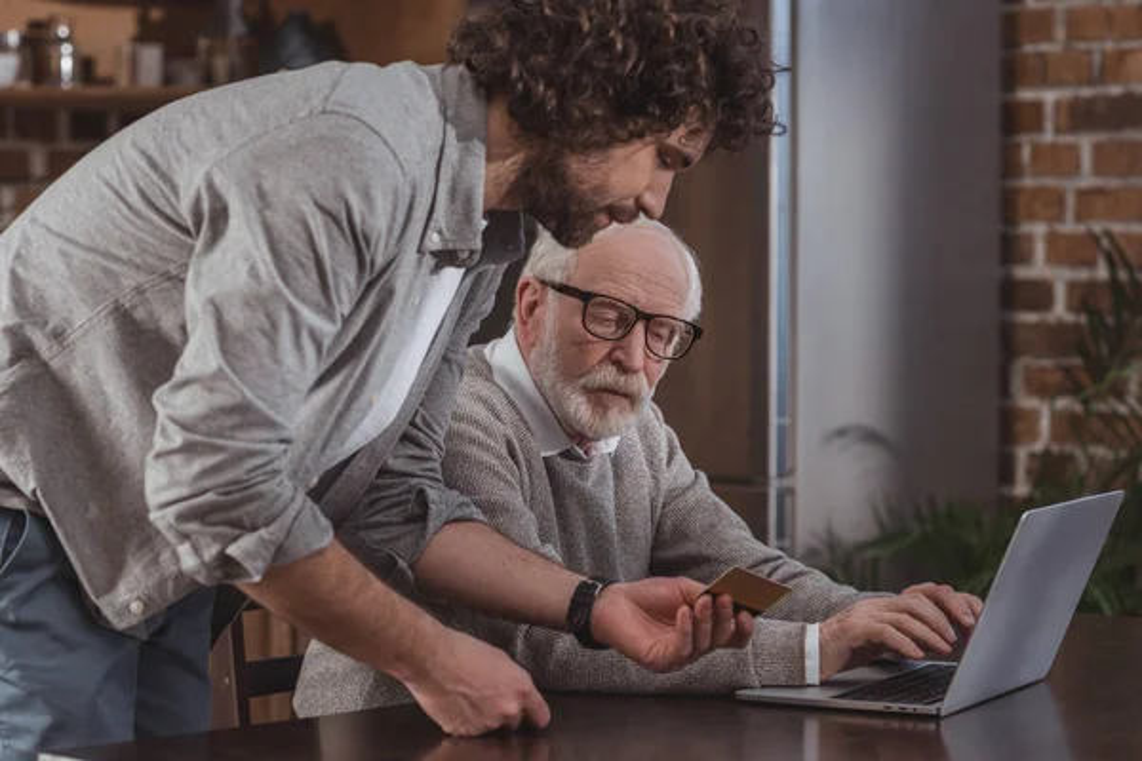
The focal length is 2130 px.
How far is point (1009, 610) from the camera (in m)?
2.09
